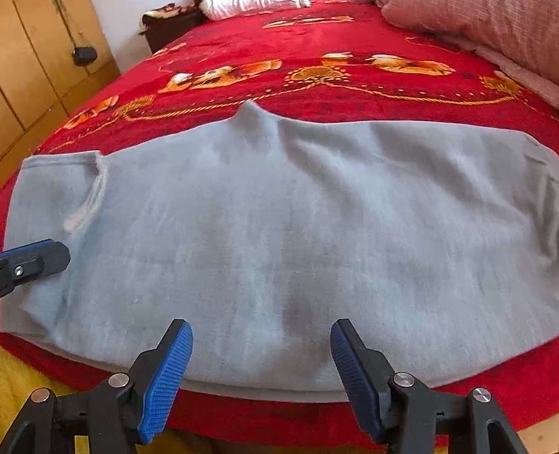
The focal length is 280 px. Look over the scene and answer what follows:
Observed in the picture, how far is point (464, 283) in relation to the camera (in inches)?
4.98

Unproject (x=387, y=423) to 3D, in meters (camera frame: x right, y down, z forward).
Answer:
(0.030, 0.050, 0.058)

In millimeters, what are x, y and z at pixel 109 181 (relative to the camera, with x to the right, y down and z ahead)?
(-153, -45, 223)

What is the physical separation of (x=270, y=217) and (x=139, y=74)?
0.708 m

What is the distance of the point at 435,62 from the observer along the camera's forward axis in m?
0.356

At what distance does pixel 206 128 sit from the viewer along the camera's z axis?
0.244 m

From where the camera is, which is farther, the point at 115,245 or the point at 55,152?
the point at 55,152

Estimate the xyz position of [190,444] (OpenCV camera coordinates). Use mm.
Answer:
(-141, 353, 348)

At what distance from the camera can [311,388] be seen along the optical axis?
4.45 inches

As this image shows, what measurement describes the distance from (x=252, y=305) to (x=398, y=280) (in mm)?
76

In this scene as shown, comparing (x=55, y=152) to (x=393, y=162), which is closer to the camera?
(x=393, y=162)

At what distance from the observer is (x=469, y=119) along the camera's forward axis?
9.07 inches

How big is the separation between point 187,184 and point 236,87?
20.6 cm

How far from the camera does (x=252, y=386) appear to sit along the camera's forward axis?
0.118 m

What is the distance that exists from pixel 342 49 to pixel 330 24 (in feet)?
1.184

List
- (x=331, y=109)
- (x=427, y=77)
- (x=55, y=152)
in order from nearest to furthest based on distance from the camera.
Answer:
(x=331, y=109), (x=427, y=77), (x=55, y=152)

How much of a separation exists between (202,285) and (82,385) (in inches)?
5.04

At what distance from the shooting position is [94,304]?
0.156m

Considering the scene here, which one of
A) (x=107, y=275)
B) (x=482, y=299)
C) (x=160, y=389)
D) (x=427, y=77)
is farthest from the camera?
(x=427, y=77)

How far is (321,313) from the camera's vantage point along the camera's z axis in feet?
0.439

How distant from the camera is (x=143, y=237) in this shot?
0.182 metres

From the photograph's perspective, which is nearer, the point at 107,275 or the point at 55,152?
the point at 107,275

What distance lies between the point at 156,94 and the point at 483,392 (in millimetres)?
517
